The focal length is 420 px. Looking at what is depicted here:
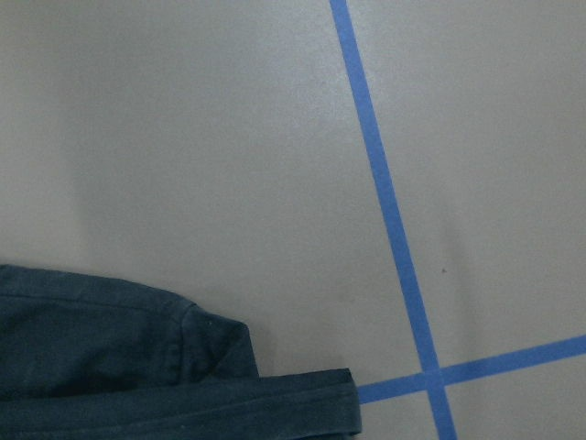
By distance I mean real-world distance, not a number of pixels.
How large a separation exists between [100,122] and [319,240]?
15.5 centimetres

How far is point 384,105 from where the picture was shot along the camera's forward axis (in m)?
0.256

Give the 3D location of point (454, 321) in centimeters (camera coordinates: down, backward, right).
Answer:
(5.8, -24.0, 9.1)

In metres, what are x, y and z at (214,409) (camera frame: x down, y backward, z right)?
(0.104, -0.231, -0.043)

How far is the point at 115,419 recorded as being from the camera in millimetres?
234

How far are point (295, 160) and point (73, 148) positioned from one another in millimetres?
139

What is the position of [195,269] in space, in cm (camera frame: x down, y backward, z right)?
(3.0, -25.3, -5.9)

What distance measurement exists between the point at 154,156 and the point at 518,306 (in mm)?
231

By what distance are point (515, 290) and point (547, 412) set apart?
6.8 cm

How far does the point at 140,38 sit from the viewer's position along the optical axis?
10.61 inches

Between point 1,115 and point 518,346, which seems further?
point 1,115

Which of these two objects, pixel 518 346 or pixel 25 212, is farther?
pixel 25 212

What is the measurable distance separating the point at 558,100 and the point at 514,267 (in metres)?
0.103

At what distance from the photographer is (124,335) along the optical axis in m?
0.248

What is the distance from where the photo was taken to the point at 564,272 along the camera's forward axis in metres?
0.240

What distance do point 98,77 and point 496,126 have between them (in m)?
0.247

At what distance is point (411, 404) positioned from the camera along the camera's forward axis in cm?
23.7

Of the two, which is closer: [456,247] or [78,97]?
[456,247]

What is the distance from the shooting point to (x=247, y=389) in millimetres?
230

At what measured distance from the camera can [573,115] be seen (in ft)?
0.817

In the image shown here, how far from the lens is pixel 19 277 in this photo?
25.3cm
